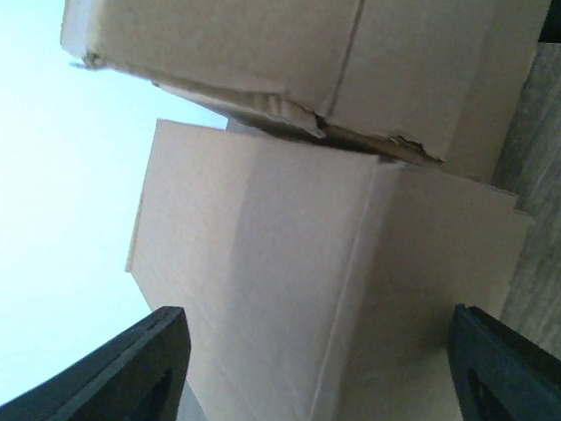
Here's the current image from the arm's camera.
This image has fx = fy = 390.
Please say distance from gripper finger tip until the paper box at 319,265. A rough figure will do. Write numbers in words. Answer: two centimetres
